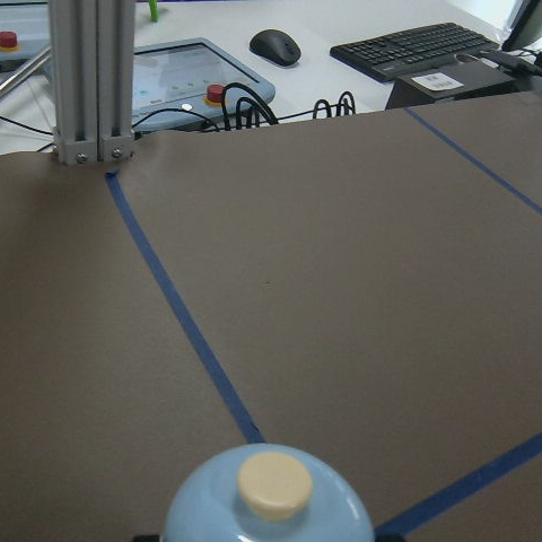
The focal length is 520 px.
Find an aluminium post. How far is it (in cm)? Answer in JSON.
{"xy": [92, 80], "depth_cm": 38.9}
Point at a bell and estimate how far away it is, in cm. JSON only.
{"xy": [267, 508], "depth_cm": 14.2}
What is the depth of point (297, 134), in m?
0.484
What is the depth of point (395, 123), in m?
0.542
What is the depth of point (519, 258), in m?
0.403
